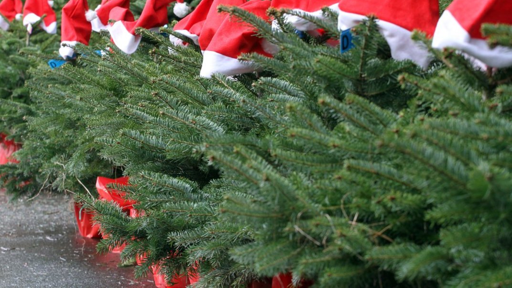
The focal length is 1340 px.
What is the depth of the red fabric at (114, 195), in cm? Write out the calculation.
Edges: (95, 184), (128, 184)
True size ≈ 20.8 cm
Size in the image = 128 − 95 = 33 px
Depth = focal length × true size / size in the image = 1340 × 20.8 / 33 = 844.6 cm
